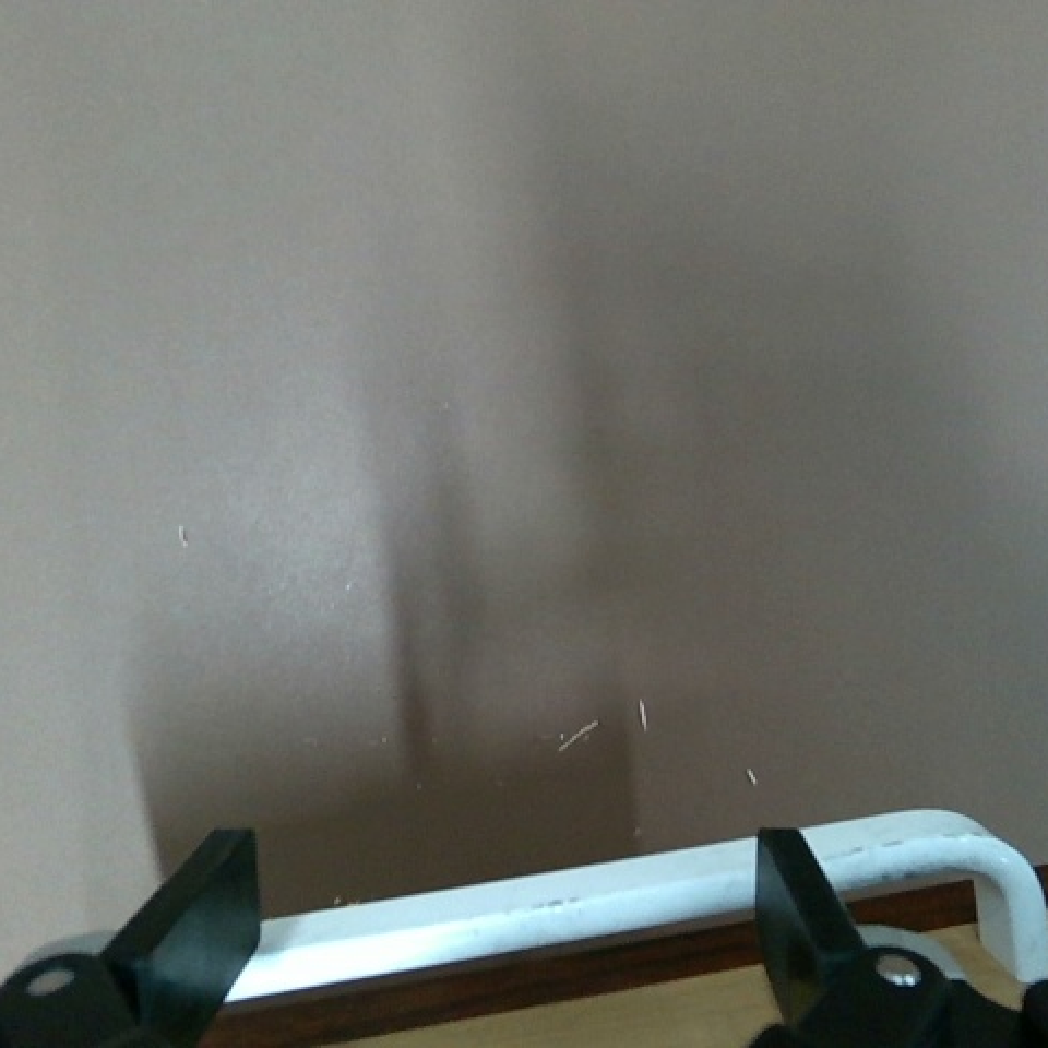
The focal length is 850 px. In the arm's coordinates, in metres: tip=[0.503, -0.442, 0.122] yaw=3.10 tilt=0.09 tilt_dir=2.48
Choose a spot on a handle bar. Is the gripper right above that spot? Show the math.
Handle bar: pixel (599, 896)
Spot straight below the gripper: (508, 853)
Gap right in the picture: about 0.016 m
Gap up in the picture: about -0.001 m
Picture right, in the arm's axes = (cos(yaw), sin(yaw)) = (cos(3.10), sin(3.10)) = (-0.999, 0.042)
Picture up, in the arm's axes = (-sin(yaw), cos(yaw)) = (-0.042, -0.999)
Move = gap right * picture right + gap up * picture up = 0.016 * (-0.999, 0.042) + (-0.001) * (-0.042, -0.999) = (-0.016, 0.002) m
New position = tip + move = (0.503, -0.442) + (-0.016, 0.002) = (0.487, -0.440) m
Length of the move = sqrt((-0.016)^2 + 0.002^2) = 0.016 m
Lined up (within 0.02 m)? 0.016 < 0.02, so yes
